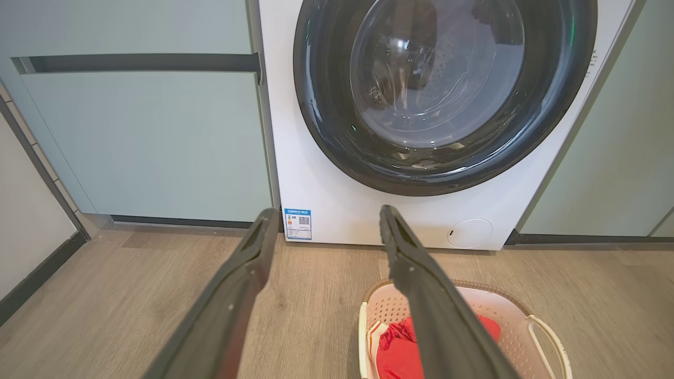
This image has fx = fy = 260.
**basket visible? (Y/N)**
Y.

